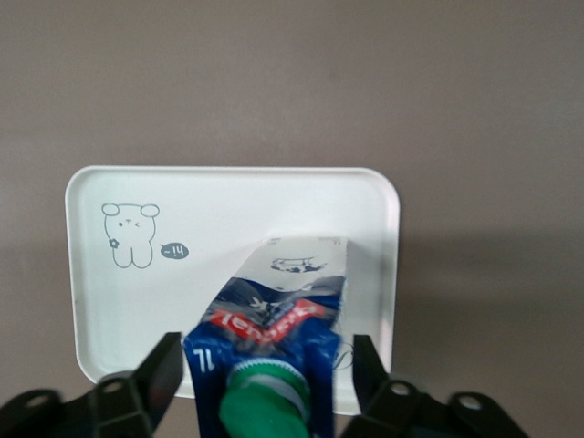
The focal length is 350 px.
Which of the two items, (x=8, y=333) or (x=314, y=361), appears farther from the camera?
(x=8, y=333)

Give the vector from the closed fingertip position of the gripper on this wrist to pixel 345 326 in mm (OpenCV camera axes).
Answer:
(56, 35, 151)

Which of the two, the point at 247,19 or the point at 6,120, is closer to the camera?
the point at 247,19

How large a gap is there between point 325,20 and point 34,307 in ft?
1.322

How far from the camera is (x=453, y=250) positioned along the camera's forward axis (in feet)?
0.980

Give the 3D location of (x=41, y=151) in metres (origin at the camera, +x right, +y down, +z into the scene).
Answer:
(-0.250, -0.069, 0.346)

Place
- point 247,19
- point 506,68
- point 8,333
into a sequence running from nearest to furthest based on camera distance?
point 506,68 → point 247,19 → point 8,333

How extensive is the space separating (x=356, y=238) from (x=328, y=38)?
0.170m

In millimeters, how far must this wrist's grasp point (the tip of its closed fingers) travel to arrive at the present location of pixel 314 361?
49

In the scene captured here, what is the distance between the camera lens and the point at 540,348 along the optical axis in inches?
11.70

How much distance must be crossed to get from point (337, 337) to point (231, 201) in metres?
0.217

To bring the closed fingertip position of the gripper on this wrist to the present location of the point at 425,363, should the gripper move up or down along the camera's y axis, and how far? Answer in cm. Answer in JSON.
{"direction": "down", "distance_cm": 6.8}

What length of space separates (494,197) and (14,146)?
1.484ft

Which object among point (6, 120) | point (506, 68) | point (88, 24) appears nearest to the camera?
point (506, 68)

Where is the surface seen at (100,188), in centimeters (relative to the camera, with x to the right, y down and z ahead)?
(-18.6, -3.1, 33.8)

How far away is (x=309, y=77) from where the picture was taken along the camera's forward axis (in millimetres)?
300

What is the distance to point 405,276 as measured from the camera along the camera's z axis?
30.7 cm

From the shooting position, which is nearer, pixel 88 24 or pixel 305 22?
pixel 305 22

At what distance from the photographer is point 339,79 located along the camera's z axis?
0.974 ft

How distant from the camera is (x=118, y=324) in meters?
0.353

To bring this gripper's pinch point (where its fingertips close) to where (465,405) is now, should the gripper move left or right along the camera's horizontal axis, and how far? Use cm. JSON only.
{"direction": "right", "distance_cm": 6.0}

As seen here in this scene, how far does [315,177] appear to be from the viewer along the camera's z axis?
30.5 centimetres

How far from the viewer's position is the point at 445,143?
0.952 ft

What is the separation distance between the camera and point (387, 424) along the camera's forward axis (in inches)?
3.59

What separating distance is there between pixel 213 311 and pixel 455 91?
0.261 meters

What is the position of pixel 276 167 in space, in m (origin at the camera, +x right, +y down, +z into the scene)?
(-0.016, -0.046, 0.310)

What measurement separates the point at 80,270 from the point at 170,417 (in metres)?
0.175
